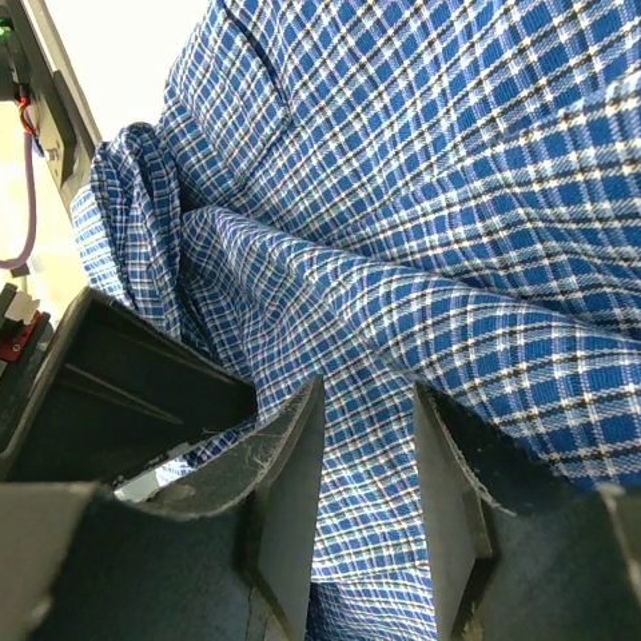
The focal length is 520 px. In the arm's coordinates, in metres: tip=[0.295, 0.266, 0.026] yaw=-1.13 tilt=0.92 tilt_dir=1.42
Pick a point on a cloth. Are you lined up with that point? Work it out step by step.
Cloth: pixel (528, 207)
Going straight down, the gripper lands at: (392, 382)
Gap right in the picture ≈ 0.040 m
Gap up in the picture ≈ 0.057 m
Picture right, in the arm's axes = (cos(yaw), sin(yaw)) = (cos(-1.13), sin(-1.13)) = (0.427, -0.904)
Picture up, in the arm's axes = (-sin(yaw), cos(yaw)) = (0.904, 0.427)
Move = gap right × picture right + gap up × picture up = 0.040 × (0.427, -0.904) + 0.057 × (0.904, 0.427) = (0.069, -0.012) m
Goal = tip + move = (0.295, 0.266) + (0.069, -0.012) = (0.364, 0.254) m
Length of the move = √(0.069² + (-0.012)²) = 0.070 m
Lined up (within 0.02 m)? 0.070 ≥ 0.02, so no
